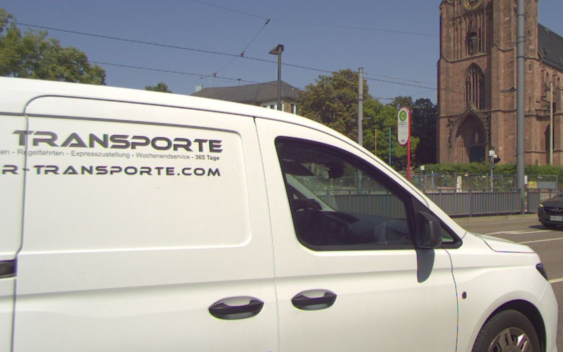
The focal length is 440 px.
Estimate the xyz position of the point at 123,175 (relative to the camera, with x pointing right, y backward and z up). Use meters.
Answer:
(-0.59, -1.69, 0.00)

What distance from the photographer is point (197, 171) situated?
182 cm

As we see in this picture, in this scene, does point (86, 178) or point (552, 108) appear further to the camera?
point (552, 108)

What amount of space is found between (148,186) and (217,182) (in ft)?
0.90

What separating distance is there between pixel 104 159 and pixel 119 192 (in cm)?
14

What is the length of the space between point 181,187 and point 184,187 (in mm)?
12

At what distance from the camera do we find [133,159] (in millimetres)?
1702

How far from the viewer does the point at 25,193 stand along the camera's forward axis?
1542 millimetres

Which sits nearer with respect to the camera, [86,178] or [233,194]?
[86,178]

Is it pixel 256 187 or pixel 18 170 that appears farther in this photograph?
pixel 256 187

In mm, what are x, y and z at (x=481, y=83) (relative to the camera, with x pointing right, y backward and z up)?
(31751, -66967, 14022)

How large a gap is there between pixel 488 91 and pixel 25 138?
7389 centimetres

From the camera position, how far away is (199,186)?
5.76 ft

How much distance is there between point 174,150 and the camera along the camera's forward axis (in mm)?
1804

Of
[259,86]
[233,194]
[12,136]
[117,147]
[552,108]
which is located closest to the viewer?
[12,136]

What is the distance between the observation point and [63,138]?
5.29ft

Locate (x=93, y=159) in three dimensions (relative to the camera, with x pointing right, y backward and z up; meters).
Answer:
(-0.69, -1.66, 0.06)

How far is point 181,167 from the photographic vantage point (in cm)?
179

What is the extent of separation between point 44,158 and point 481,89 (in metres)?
74.6

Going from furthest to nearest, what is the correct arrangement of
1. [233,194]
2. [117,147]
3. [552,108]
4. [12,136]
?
1. [552,108]
2. [233,194]
3. [117,147]
4. [12,136]

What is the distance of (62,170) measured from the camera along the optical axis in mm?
1602

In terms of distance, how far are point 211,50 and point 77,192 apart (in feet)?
2.67

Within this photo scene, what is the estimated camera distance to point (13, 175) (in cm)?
158
